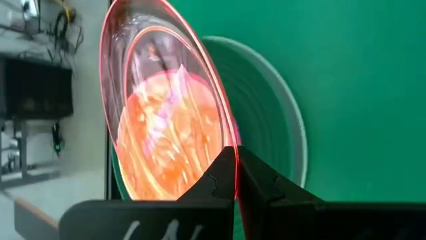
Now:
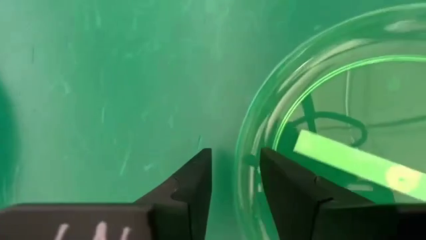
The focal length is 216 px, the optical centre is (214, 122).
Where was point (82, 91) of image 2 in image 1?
out of view
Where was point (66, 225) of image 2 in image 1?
on the gripper
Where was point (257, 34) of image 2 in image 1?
out of view
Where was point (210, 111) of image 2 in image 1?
out of view
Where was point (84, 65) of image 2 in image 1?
out of view
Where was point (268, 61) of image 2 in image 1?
out of view
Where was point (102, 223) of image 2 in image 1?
on the gripper
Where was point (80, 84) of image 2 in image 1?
out of view
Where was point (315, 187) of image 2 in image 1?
on the gripper
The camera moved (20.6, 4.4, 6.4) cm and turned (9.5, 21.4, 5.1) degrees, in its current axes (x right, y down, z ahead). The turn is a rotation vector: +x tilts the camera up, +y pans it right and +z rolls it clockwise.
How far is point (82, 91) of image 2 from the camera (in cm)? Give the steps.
Match in image 1: out of view, so can't triangulate
Depth ~ 13.9 cm
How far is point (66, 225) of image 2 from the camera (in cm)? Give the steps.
Match in image 1: it moves with the camera, so can't triangulate
Depth ~ 3.6 cm
